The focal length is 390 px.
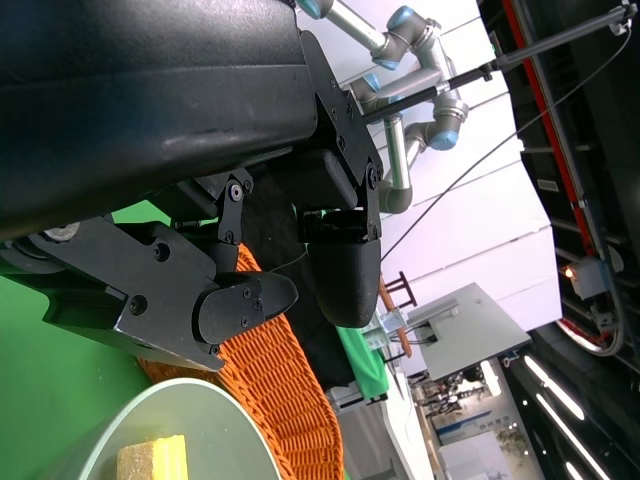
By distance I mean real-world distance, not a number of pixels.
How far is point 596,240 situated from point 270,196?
158.73 inches

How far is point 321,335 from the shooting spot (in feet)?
3.304

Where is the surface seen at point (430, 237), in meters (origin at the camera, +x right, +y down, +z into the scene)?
(0.538, -0.016, 2.039)

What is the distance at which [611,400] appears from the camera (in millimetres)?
4511

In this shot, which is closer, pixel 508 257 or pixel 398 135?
pixel 398 135

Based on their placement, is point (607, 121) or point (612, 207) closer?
point (607, 121)

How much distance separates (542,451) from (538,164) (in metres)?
3.581

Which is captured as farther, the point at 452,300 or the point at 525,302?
the point at 525,302

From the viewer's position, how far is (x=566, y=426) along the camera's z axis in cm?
483.8

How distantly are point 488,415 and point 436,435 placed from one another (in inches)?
27.21

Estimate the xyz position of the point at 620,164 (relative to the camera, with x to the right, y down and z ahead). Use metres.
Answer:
(2.350, -0.609, 3.096)

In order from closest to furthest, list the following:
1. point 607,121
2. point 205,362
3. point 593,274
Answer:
point 205,362 < point 607,121 < point 593,274

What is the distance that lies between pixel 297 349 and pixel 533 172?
14.181 feet

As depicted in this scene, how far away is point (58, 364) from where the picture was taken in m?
0.269

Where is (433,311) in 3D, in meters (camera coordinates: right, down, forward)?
(0.445, 0.297, 1.638)

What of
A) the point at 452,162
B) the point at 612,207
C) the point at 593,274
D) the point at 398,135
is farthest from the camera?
the point at 593,274

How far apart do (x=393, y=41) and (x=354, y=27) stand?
171 mm

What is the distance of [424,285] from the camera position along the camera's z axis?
7.001 ft

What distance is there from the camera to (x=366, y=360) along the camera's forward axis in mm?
1029

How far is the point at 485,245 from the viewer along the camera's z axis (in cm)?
207.3

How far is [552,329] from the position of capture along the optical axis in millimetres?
4856

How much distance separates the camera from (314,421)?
0.513 meters

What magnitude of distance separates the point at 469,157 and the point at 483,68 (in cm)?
108.1
